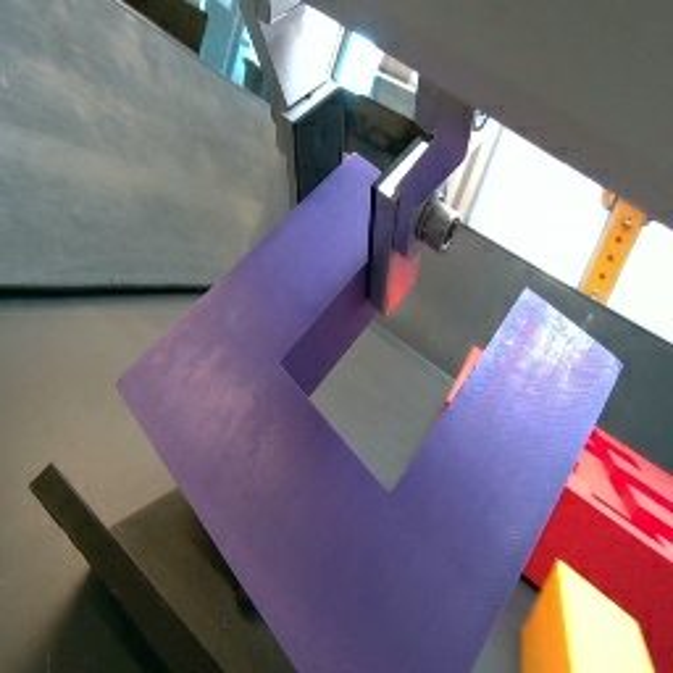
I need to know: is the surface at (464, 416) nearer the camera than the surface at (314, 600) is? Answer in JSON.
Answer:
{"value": false}
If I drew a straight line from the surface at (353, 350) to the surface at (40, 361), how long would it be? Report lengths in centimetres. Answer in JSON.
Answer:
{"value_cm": 29.8}
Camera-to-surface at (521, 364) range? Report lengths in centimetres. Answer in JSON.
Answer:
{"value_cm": 15.9}
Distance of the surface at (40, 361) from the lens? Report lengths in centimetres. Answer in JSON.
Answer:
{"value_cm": 20.6}
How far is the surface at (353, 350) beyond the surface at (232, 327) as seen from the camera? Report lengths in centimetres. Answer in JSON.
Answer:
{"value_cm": 27.6}
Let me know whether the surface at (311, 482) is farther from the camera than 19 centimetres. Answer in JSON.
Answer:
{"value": false}
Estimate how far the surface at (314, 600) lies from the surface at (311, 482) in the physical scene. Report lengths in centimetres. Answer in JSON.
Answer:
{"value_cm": 2.9}
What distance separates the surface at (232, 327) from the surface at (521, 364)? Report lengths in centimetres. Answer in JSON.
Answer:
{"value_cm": 11.7}
